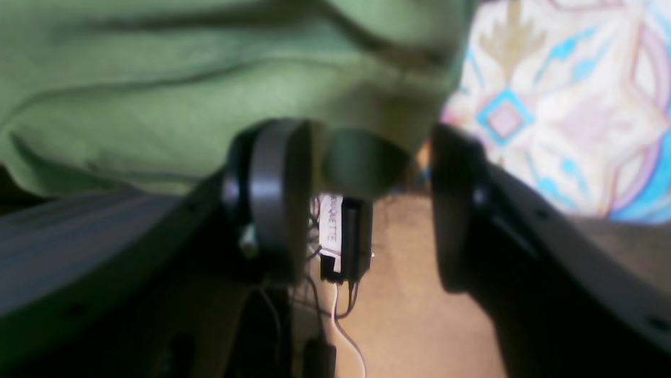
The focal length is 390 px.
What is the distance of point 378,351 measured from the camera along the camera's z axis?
108.0cm

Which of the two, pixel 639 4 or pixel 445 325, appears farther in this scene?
pixel 445 325

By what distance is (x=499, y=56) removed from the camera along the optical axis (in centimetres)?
10.6

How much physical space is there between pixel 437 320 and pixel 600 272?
1003 millimetres

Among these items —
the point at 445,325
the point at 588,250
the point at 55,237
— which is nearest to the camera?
the point at 588,250

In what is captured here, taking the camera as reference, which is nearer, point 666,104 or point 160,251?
point 160,251

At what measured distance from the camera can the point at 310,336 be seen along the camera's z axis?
1.153 meters

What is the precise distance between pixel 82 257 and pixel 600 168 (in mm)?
389

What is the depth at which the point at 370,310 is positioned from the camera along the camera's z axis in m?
1.057

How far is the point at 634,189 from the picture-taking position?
10.1 cm

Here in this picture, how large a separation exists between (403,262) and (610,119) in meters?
0.910

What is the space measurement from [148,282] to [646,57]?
12.2cm

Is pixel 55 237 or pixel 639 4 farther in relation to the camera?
pixel 55 237

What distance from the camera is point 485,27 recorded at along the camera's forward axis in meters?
0.104

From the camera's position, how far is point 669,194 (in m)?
0.098

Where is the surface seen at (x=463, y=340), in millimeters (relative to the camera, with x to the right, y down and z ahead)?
(321, 377, 972)

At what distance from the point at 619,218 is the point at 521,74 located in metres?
0.049

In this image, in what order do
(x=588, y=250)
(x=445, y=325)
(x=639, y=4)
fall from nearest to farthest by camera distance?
1. (x=588, y=250)
2. (x=639, y=4)
3. (x=445, y=325)

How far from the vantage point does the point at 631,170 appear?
0.100m

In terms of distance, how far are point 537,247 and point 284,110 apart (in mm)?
80

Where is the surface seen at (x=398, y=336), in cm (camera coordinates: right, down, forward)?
(16.8, 38.8, 104.3)

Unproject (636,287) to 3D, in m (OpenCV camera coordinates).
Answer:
(0.045, 0.015, 0.056)

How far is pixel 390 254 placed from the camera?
0.988 meters
